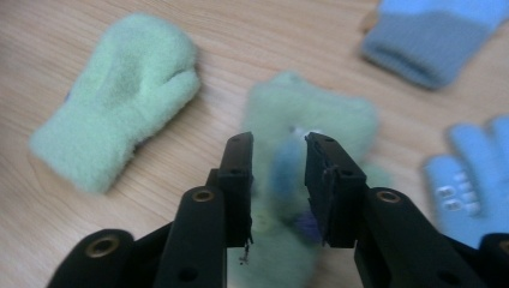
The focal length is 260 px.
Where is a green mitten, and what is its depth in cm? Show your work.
Location: (137, 83)
Edges: (68, 179), (175, 27)
Size in the image = sqrt((175 - 68)^2 + (179 - 27)^2) = 186 px
Actual size ≈ 10.8 cm
Distance = focal length * actual size / size in the image = 260 * 10.8 / 186 = 15.1 cm
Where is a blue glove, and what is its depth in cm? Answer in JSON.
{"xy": [468, 177], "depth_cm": 13.3}
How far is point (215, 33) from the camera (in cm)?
19.5
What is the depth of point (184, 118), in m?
0.166
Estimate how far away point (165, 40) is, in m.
0.157
